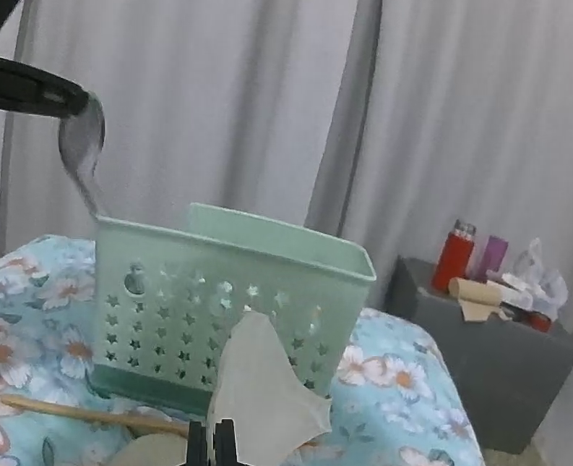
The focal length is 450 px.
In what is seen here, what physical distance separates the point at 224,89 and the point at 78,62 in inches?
19.08

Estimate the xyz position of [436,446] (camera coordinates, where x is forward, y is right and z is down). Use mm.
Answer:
(318, 129, 165)

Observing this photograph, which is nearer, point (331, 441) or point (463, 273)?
point (331, 441)

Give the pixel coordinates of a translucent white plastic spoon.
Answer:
[264, 388]

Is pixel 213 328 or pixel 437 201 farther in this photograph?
pixel 437 201

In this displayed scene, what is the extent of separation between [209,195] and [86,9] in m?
0.73

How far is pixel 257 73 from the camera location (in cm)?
121.4

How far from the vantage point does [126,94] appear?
1225 millimetres

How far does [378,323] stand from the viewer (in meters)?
0.49

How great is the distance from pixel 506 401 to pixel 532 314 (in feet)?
0.79

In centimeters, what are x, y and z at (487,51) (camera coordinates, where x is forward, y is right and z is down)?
(109.0, 57.1, -53.3)

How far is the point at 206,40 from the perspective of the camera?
117.1 cm

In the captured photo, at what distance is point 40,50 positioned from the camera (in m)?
1.23

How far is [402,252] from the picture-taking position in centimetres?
128.4

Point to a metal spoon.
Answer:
(84,153)

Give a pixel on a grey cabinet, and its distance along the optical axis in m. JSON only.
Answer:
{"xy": [488, 352], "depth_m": 1.001}

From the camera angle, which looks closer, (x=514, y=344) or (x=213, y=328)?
(x=213, y=328)

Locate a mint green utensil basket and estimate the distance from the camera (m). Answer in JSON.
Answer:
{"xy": [231, 301], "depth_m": 0.265}

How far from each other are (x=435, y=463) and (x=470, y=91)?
1.09m

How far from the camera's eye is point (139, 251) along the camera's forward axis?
0.847 feet

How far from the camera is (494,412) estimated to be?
1043 millimetres
